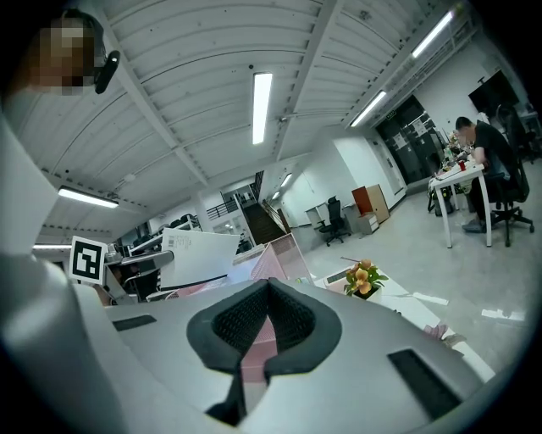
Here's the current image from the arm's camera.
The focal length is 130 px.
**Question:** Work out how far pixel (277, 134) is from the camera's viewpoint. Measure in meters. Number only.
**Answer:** 2.57

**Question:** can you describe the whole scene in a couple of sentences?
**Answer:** it's a wide, tilted view of a large indoor workspace with a pale ribbed ceiling, long strip lights and a shiny floor. black gripper fingers are in the foreground, with orange and yellow flowers just beyond them and a black-and-white square marker on the left. someone in dark clothes is at a white table on the right, and part of another person's head is in the top left corner.

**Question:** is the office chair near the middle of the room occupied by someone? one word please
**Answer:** no

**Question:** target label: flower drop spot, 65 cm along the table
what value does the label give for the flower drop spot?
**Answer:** the label gives 65 cm.

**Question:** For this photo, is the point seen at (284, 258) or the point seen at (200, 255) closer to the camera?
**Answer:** point seen at (200, 255)

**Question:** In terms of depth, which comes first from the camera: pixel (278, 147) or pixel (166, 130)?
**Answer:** pixel (166, 130)

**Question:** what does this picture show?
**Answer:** a fisheye view from a gripper in a bright office or workshop, with a person at a white table on the right and some flowers on a surface ahead.

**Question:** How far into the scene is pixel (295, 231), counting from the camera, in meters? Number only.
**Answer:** 5.22

